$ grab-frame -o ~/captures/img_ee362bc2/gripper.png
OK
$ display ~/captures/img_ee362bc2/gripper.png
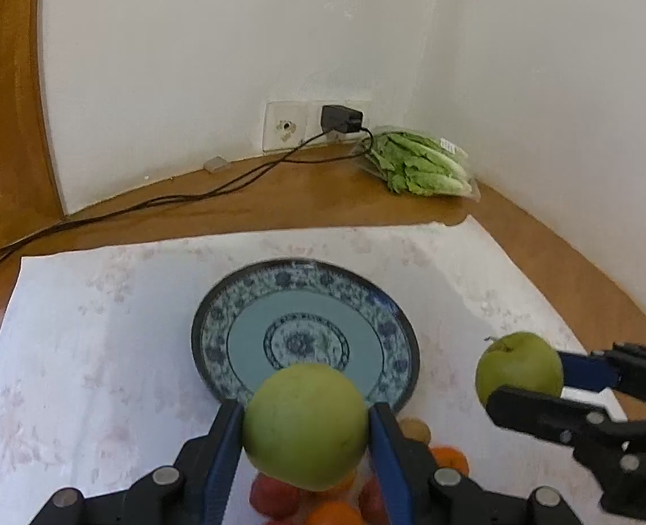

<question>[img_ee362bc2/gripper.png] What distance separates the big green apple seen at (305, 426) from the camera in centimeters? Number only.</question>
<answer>9.5</answer>
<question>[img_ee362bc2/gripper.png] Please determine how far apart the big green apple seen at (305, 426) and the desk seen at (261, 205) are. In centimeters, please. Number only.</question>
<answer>38.1</answer>
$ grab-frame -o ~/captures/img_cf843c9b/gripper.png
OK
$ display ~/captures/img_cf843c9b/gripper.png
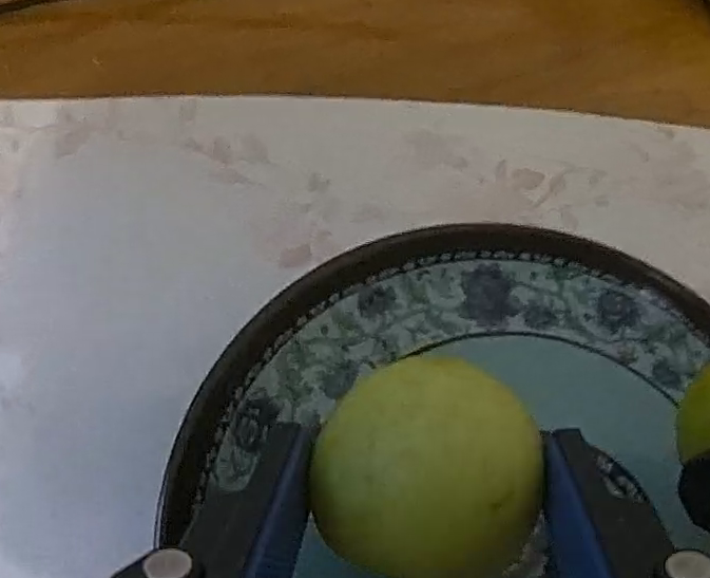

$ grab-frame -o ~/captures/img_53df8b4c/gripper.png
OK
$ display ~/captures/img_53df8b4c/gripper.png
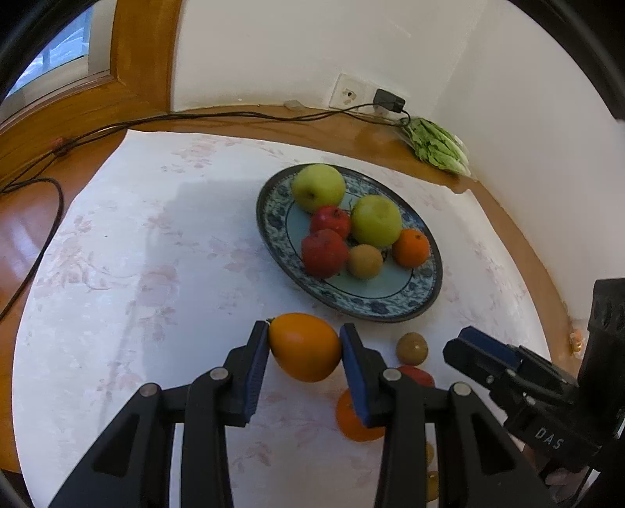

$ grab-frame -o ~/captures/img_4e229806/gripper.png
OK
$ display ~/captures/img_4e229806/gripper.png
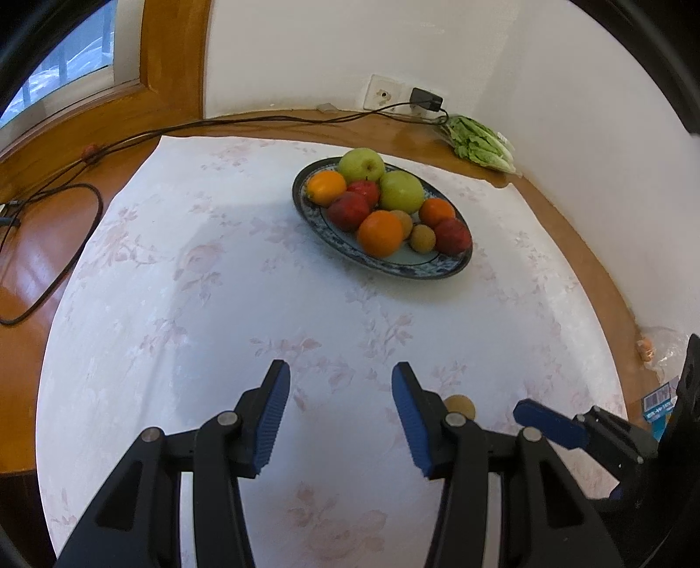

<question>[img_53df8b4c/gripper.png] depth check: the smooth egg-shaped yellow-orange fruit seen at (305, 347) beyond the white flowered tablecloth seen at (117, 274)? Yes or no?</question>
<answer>No.</answer>
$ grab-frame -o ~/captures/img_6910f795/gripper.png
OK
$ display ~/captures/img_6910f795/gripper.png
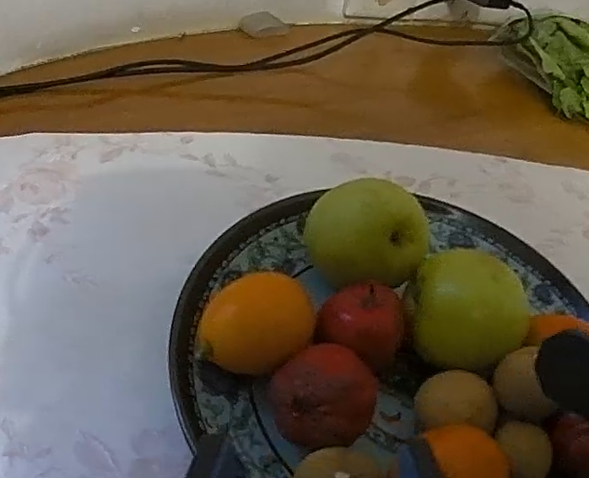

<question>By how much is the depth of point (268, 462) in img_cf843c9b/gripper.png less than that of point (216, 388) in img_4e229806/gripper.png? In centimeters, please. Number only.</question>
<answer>2.7</answer>
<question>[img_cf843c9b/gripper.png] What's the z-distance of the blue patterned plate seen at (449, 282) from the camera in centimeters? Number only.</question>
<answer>17.3</answer>
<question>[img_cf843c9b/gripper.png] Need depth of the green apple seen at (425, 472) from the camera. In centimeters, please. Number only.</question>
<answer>10.3</answer>
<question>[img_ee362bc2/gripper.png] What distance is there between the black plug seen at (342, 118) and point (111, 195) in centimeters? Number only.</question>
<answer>38.8</answer>
